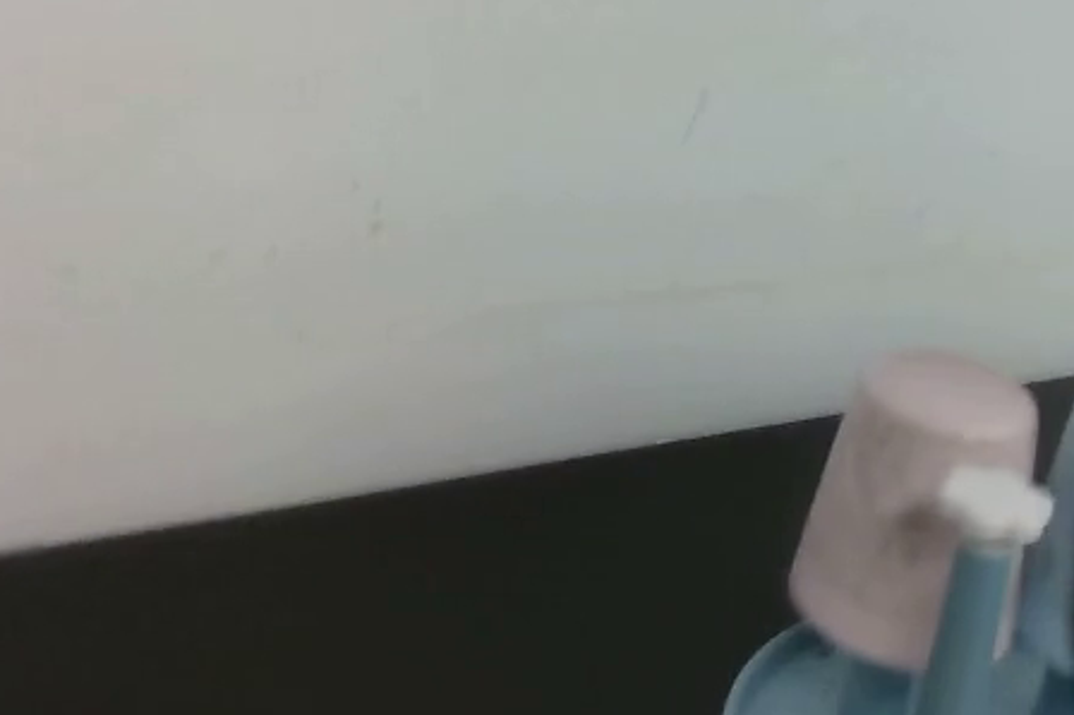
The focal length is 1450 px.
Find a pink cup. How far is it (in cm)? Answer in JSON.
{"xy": [926, 413], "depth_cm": 47.6}
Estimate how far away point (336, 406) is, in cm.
64.4
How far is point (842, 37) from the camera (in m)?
0.70
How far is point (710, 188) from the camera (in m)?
0.70
